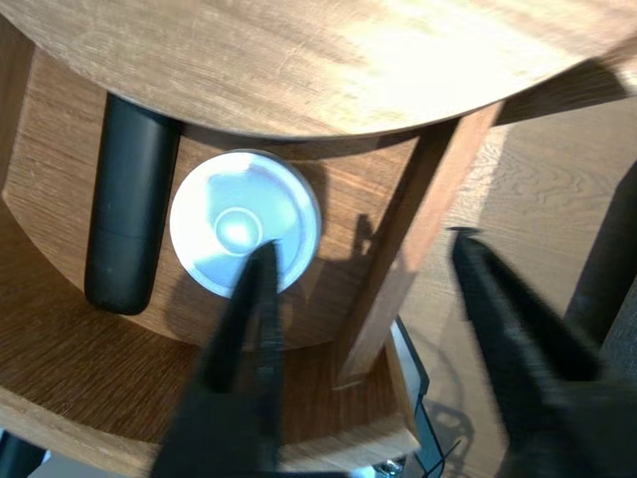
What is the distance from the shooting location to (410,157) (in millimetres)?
266

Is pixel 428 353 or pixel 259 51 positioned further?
pixel 428 353

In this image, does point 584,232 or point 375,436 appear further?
point 584,232

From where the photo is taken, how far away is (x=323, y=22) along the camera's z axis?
152 millimetres

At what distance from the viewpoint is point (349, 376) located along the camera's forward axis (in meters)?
0.231

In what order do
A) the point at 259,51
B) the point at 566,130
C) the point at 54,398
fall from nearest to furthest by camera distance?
the point at 259,51 < the point at 54,398 < the point at 566,130

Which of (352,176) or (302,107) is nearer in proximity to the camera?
(302,107)

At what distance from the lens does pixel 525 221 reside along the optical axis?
70.4cm

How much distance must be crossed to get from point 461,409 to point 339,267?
74.0 centimetres

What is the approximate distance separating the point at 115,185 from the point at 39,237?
0.085m

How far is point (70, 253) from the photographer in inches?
11.59

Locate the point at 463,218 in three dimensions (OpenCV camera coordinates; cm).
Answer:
(23.4, -3.3, 71.4)

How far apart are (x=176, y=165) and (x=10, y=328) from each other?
13.9 cm

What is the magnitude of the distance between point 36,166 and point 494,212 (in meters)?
0.637

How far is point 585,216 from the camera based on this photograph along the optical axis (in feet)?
2.291

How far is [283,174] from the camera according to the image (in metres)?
0.241

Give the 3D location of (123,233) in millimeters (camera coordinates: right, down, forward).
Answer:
(-126, -4, 269)

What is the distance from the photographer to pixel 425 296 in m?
0.855

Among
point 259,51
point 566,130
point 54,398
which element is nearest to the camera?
point 259,51

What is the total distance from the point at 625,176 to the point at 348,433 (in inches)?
27.35

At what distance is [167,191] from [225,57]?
142mm

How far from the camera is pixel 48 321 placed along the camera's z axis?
0.841ft

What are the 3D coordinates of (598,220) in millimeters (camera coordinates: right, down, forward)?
(436, -29, 698)
